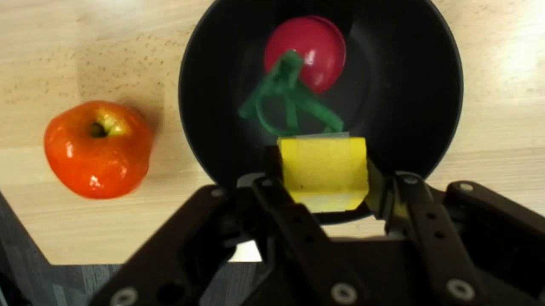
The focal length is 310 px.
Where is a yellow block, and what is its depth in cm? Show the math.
Location: (325, 172)
Endpoints: (283, 176), (368, 172)
Apparent size = √((368 − 283)² + (176 − 172)²) = 85 px
Real size ≈ 4.1 cm
Depth = focal length × real size / apparent size = 310 × 4.1 / 85 = 15.0 cm
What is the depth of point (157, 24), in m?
0.255
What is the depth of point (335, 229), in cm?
31.6
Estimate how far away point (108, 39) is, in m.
0.267
